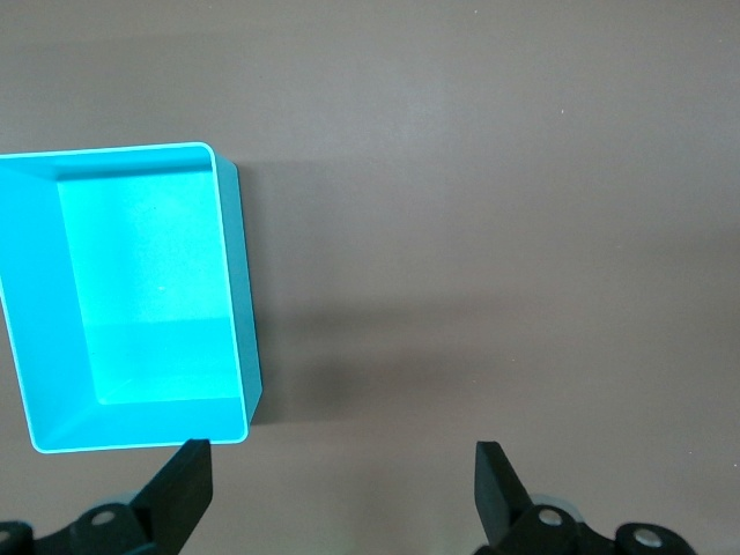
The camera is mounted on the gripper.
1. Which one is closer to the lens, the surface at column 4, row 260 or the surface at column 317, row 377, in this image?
The surface at column 4, row 260
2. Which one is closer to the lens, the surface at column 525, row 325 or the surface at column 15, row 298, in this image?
The surface at column 15, row 298
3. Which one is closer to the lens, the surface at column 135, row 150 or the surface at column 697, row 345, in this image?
The surface at column 135, row 150
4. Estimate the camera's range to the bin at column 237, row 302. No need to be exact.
Roughly 489mm
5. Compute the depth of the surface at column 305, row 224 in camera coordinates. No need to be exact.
Roughly 545mm
